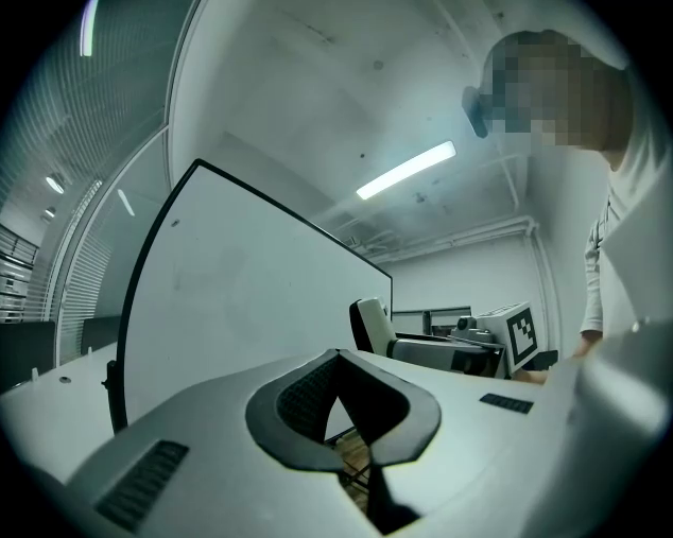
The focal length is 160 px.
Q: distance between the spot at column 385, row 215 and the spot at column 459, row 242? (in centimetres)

134.0 centimetres

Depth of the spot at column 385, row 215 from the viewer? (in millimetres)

2597 millimetres

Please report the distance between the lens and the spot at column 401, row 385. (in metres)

0.063 metres

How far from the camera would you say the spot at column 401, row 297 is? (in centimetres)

304.6 centimetres

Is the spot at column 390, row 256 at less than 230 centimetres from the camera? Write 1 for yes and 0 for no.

0

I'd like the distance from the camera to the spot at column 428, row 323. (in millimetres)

2600 millimetres

